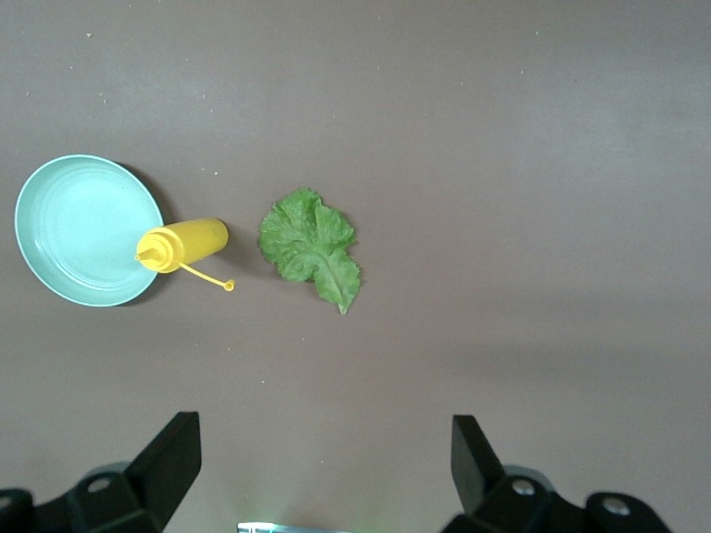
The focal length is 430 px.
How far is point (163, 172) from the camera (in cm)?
55.8
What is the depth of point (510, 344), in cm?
58.2
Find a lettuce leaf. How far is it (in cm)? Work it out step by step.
Pixel: (313, 244)
Endpoints: (266, 215), (361, 272)
Apparent span = √((361 - 266)² + (272 - 215)²) = 111 px
Actual span ≈ 14.3 cm
Depth = focal length × actual span / apparent span = 430 × 14.3 / 111 = 55.4 cm
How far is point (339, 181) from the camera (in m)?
0.550
